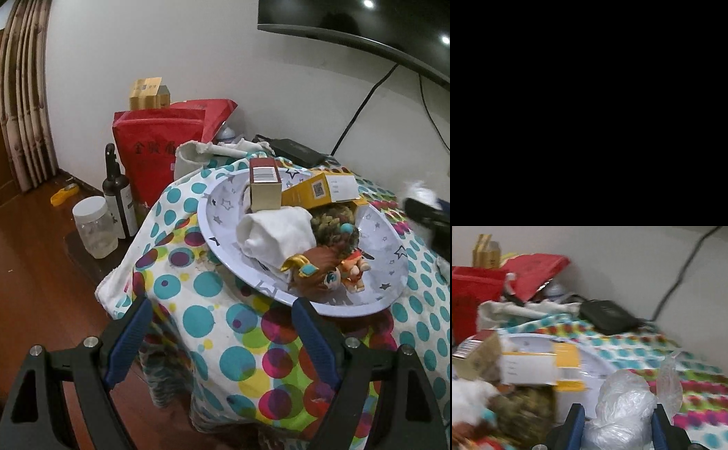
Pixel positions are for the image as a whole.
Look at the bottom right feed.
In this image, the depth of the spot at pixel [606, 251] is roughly 48.9 cm.
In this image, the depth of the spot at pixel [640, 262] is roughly 43.4 cm.
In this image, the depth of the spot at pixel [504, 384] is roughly 17.8 cm.
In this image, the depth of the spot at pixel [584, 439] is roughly 10.1 cm.
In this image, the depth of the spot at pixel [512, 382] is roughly 17.9 cm.
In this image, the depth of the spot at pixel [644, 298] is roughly 45.1 cm.
